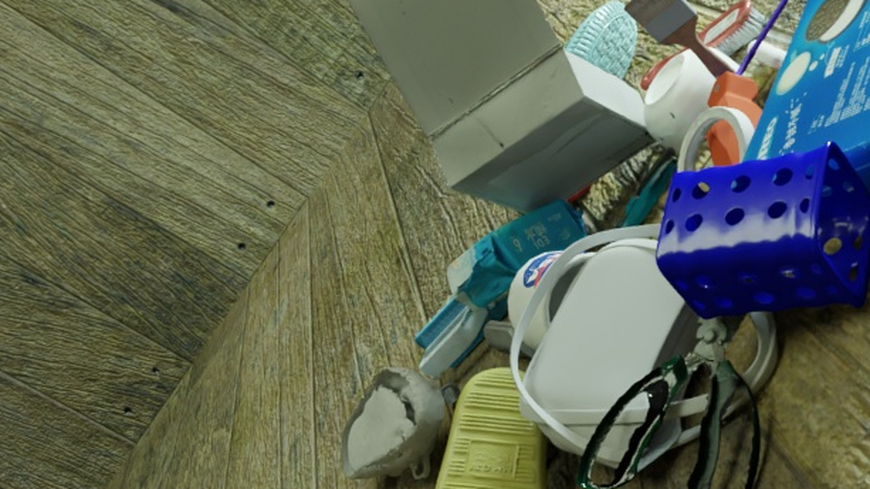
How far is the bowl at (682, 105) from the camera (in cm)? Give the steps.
Edge pixels: (700, 60), (649, 133)
Actual span: about 8.5 cm
Span in the image = sqrt((700 - 649)^2 + (133 - 60)^2) = 89 px
Focal length: about 1300 px
Distance from the camera = focal length * actual span / span in the image = 1300 * 8.5 / 89 = 124.2 cm
